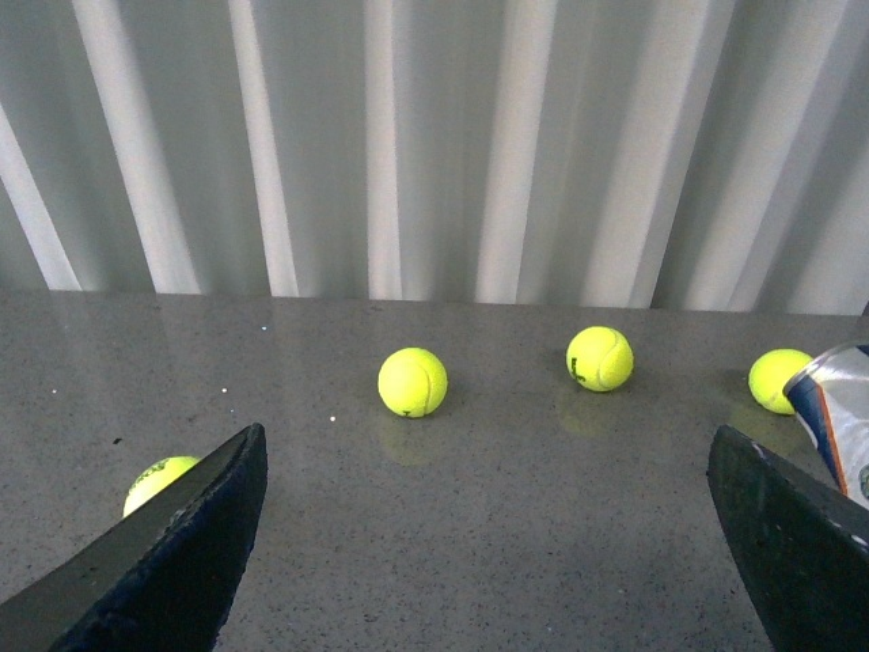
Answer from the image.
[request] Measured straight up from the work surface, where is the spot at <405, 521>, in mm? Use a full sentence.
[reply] Relative to the work surface, the height of the spot at <405, 521> is 0 mm.
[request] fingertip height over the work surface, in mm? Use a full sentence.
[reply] The tool tip's height over the work surface is 277 mm.
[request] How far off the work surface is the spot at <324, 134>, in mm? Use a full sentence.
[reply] Measured up from the work surface, the spot at <324, 134> is at 213 mm.
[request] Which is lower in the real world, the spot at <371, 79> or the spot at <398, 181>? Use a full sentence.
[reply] The one that's lower is the spot at <398, 181>.
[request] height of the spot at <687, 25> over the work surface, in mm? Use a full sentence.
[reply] Relative to the work surface, the height of the spot at <687, 25> is 346 mm.
